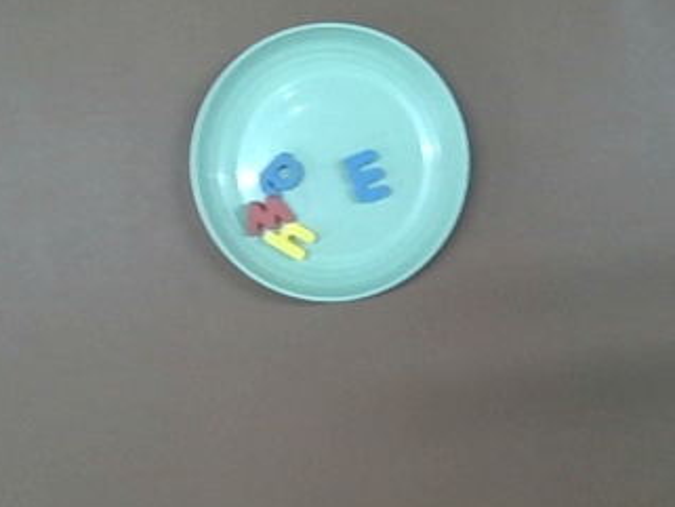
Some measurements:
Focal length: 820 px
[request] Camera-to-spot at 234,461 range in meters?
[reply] 0.619
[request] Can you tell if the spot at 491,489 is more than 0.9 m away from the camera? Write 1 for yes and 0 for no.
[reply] 0
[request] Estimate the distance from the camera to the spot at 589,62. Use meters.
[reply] 0.621
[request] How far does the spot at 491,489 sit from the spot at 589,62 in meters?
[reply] 0.334
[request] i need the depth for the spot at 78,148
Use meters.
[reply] 0.609
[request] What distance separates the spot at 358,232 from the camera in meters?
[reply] 0.611
